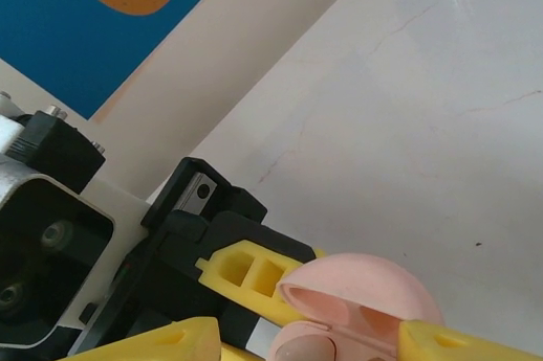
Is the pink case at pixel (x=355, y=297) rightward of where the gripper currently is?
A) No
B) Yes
B

